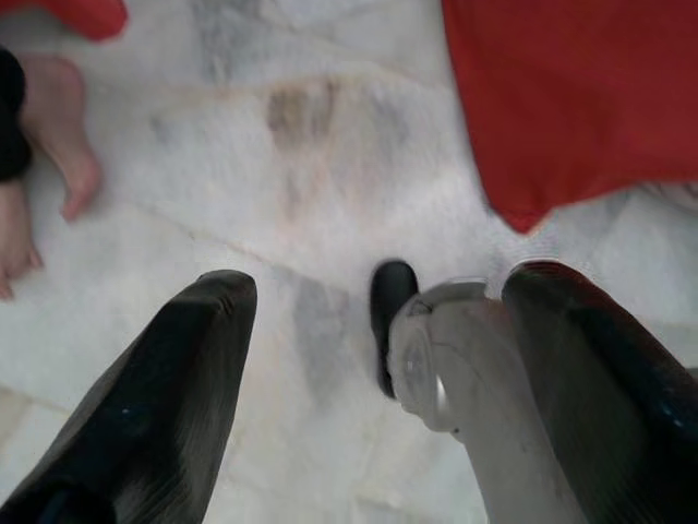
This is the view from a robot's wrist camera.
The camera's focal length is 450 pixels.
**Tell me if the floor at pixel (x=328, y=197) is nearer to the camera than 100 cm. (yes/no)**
Yes

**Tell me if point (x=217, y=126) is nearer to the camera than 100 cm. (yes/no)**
Yes

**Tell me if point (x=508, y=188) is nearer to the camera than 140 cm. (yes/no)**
Yes

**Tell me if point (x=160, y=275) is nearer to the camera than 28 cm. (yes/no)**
No

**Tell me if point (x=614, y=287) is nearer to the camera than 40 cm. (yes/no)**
No

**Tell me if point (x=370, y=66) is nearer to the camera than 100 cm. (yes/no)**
Yes

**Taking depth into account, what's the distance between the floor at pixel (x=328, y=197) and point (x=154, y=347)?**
~56.9 cm

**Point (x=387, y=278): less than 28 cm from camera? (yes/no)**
No

